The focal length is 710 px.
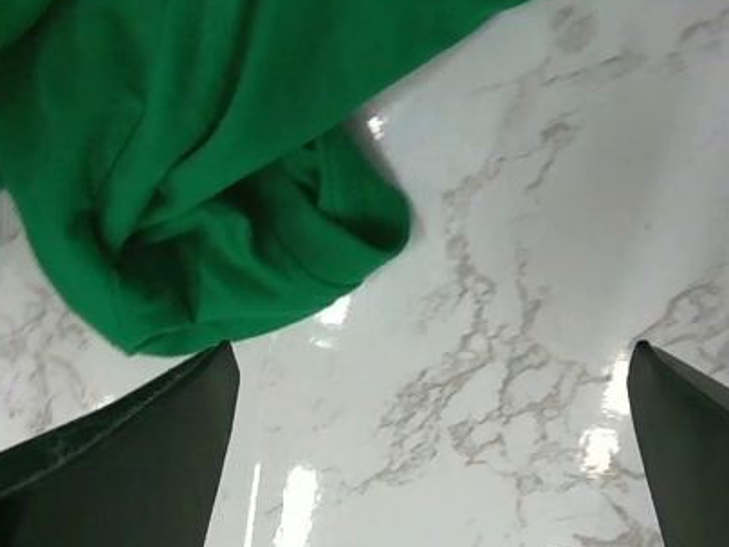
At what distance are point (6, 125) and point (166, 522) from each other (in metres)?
0.15

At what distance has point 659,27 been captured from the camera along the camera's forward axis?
192 mm

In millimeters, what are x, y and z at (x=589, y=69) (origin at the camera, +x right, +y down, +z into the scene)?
(66, -60, 201)

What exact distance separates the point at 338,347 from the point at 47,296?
0.407 ft

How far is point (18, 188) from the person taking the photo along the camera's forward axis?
0.730 feet

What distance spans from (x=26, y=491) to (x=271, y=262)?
150mm

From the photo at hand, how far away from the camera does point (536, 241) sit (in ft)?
0.73

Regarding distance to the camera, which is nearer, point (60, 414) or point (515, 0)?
point (515, 0)

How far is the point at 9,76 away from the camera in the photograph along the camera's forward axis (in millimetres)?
222

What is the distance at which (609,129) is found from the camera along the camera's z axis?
20.4 centimetres

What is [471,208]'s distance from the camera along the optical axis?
0.742 feet

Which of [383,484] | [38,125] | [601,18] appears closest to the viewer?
[601,18]

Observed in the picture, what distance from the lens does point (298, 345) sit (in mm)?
263

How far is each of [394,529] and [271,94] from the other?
6.69 inches

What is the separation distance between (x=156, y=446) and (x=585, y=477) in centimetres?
17.4

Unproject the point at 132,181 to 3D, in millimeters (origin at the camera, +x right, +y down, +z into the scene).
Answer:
(-67, -27, 214)

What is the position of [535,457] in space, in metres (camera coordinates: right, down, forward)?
(0.060, 0.065, 0.245)

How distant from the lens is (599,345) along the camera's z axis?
8.86 inches

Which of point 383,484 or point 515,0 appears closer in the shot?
point 515,0

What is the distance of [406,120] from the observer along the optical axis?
22.4 cm

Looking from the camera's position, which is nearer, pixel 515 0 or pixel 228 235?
pixel 515 0

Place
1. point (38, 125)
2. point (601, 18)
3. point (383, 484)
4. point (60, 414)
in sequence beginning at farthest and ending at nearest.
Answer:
point (60, 414) > point (383, 484) > point (38, 125) > point (601, 18)

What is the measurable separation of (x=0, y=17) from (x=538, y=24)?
15.5 cm
